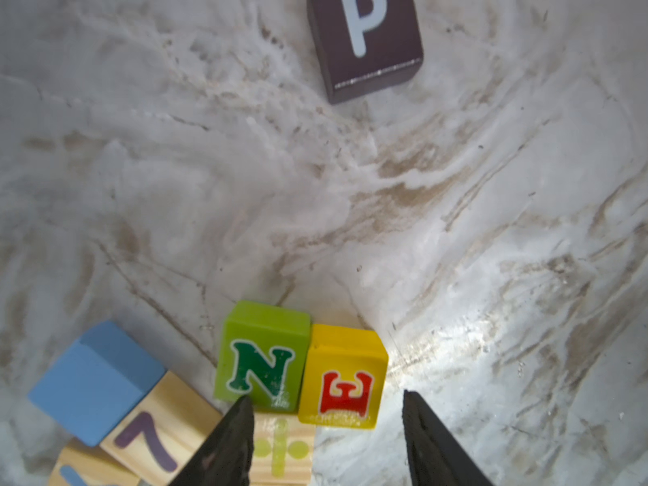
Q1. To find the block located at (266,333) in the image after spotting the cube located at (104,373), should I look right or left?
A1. right

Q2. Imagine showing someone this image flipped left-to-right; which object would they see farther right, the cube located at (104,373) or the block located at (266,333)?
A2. the cube

